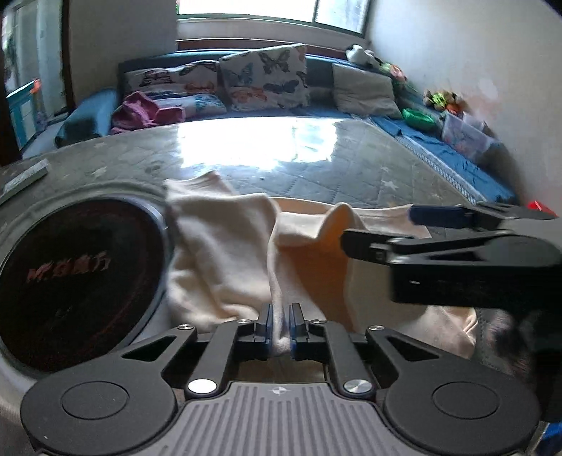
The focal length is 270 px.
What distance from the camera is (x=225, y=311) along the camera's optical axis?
0.169 metres

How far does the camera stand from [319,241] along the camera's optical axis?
7.35 inches

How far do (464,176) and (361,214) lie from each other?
1408mm

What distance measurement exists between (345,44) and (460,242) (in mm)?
2994

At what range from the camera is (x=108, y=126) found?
102.1cm

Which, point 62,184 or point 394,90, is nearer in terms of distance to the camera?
point 62,184

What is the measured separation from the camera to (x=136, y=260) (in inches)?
8.57

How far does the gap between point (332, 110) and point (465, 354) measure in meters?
1.888

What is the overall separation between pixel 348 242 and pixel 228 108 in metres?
1.598

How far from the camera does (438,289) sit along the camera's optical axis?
94 millimetres

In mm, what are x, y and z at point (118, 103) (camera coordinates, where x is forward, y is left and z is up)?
(1224, 951, 754)

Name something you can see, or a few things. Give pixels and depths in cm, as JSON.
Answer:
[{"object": "cream cotton garment", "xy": [222, 259], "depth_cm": 20.5}, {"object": "round black hob", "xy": [75, 291], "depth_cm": 18.0}]

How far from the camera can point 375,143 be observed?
0.503 meters

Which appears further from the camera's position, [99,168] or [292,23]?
[292,23]

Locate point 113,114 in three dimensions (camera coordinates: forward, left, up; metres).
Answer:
(1.105, 0.878, 0.619)

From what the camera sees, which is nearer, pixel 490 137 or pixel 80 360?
pixel 80 360

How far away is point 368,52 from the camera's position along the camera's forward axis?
1.870 meters

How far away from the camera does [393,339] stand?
0.084 metres
